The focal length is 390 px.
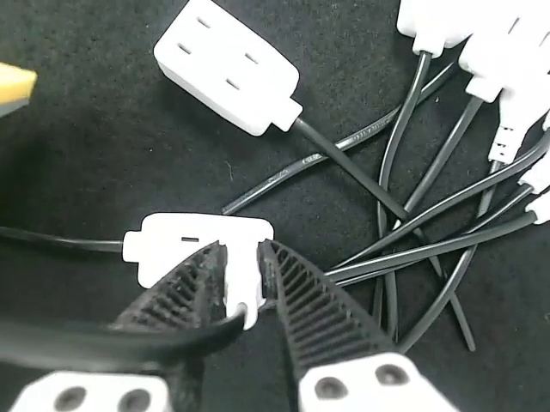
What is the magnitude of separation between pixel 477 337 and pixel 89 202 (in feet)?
0.588

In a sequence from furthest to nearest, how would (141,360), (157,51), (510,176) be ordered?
1. (510,176)
2. (157,51)
3. (141,360)

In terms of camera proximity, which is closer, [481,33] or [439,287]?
[481,33]

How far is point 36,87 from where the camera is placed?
16.0 centimetres

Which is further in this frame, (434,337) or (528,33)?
(434,337)

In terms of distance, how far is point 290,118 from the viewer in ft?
0.498

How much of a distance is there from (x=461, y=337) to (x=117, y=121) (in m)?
0.177

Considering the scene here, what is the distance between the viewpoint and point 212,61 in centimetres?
14.5

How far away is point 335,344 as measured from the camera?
87 millimetres

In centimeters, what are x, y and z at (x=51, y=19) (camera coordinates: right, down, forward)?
(-8.9, -7.4, 16.0)

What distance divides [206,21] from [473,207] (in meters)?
0.137

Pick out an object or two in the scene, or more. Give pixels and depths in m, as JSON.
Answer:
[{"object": "white connector", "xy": [198, 240], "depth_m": 0.146}, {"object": "outlet block", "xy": [228, 77], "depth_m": 0.145}]

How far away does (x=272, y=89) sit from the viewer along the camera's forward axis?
0.480ft

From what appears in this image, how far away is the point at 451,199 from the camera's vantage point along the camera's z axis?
0.167 m

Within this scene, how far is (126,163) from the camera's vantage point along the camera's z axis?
0.163m

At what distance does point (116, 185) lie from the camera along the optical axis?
163mm

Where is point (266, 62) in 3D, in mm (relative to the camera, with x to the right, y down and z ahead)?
(-1, -51, 146)

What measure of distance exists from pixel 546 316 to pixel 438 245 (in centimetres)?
6.9
